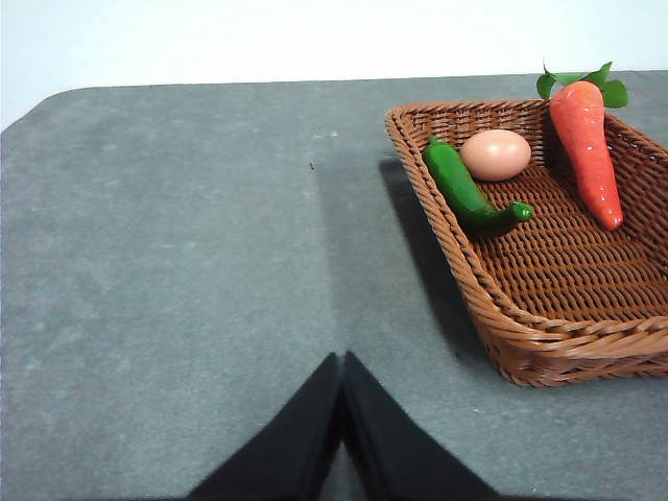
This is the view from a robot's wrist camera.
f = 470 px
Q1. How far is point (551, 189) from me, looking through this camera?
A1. It's roughly 40.7 centimetres from the lens.

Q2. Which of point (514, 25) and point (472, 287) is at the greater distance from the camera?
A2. Point (514, 25) is further.

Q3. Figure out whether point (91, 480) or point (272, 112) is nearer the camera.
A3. Point (91, 480), it seems.

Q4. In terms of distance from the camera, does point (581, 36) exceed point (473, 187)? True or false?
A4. true

